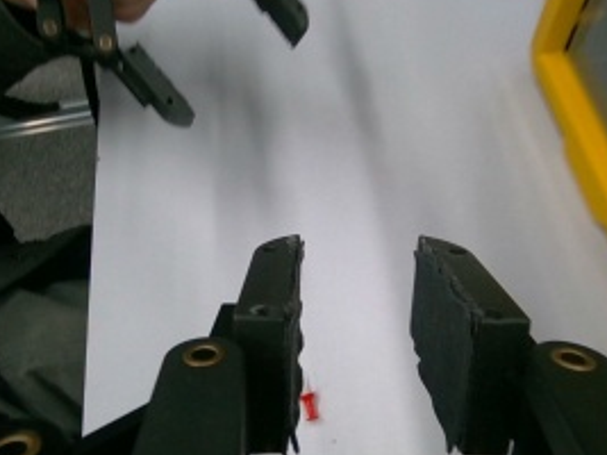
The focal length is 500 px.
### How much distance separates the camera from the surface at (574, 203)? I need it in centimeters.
29.1 centimeters.

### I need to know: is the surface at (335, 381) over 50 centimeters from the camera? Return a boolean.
False

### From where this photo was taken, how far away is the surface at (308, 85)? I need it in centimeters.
36.1 centimeters.

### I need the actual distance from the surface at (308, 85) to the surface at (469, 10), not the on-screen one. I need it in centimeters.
14.1 centimeters.

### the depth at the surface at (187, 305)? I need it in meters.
0.287 meters.

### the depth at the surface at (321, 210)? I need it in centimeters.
30.9 centimeters.

